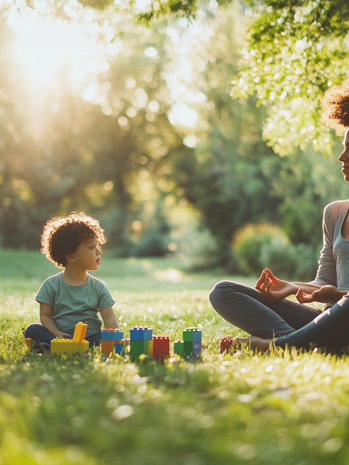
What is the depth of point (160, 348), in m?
4.090
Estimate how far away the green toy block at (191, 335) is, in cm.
417.6
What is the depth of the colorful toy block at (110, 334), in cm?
424.8
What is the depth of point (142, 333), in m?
4.031
